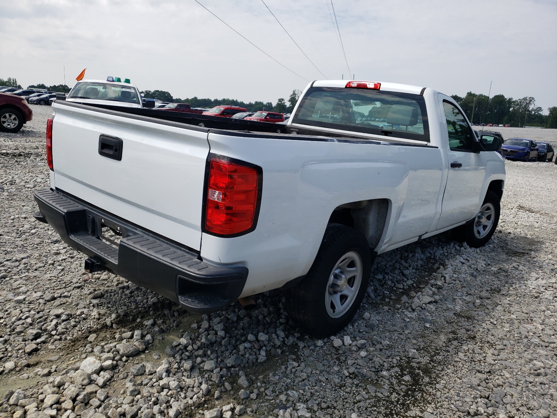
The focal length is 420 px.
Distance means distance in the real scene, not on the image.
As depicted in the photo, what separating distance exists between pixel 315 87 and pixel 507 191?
29.7 ft

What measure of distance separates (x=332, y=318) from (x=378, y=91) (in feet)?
8.12

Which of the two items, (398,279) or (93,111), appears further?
(398,279)

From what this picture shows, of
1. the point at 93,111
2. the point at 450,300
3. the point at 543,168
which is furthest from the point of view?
the point at 543,168

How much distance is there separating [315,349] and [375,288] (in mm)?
1310

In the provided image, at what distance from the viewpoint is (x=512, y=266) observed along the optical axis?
17.0ft

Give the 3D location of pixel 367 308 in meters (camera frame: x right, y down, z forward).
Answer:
(0.80, 0.89, 3.80)

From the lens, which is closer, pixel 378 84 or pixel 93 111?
pixel 93 111

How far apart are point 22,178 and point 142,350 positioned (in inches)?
226

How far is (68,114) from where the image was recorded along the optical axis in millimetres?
3164

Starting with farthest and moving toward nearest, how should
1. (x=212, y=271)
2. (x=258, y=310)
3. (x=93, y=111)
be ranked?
(x=258, y=310)
(x=93, y=111)
(x=212, y=271)

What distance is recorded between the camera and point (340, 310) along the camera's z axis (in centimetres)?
329

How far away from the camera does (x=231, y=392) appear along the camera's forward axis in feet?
8.45

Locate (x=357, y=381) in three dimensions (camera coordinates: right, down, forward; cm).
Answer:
(53, 115, 280)

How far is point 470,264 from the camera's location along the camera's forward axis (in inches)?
201

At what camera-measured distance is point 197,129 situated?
7.46 feet

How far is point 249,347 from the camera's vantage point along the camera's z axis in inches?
118

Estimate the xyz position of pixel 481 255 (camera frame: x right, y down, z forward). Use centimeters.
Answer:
(266, 61, 552)

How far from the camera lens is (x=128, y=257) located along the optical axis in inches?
98.2

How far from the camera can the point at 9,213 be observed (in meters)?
5.39

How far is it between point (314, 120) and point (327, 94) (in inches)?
12.4

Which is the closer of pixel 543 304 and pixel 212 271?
pixel 212 271

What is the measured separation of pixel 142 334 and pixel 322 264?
1.38 metres
